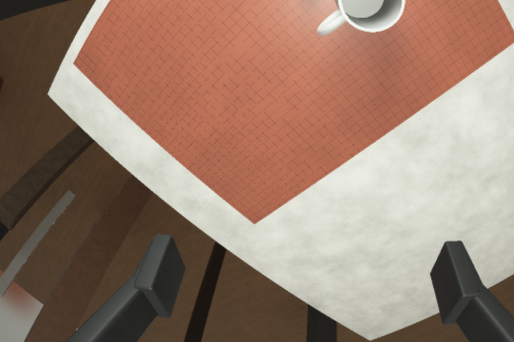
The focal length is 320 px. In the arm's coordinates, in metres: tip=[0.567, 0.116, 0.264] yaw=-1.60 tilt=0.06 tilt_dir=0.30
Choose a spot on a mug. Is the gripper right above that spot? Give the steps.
Mug: at (365, 1)
Where the gripper would land: (317, 44)
Offset right in the image ≈ 0.061 m
Offset up in the image ≈ 0.063 m
Image right, in the arm's axes = (cos(yaw), sin(yaw)) = (cos(-1.60), sin(-1.60)) = (-0.029, -1.000)
Image up, in the arm's axes = (-sin(yaw), cos(yaw)) = (1.000, -0.029)
Move = offset right × image right + offset up × image up = 0.061 × (-0.029, -1.000) + 0.063 × (1.000, -0.029) = (0.061, -0.063) m
New position = tip + move = (0.567, 0.116) + (0.061, -0.063) = (0.628, 0.053) m
Distance to move = √(0.061² + (-0.063)²) = 0.088 m
Lined up (within 0.02 m)? 0.088 ≥ 0.02, so no
